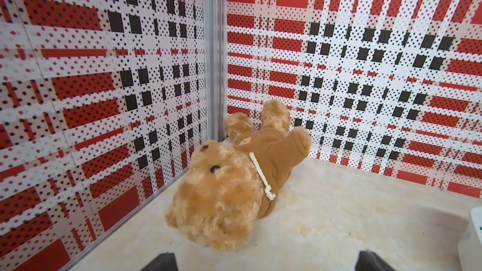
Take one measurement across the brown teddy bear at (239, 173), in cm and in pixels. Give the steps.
Physical size ≈ 12.5 cm
Endpoints: (199, 147), (276, 197)
Apparent size = √((276 − 199)² + (197 − 147)²) = 92 px
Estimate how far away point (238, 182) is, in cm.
23.8
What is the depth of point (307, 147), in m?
0.281
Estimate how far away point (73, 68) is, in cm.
22.9
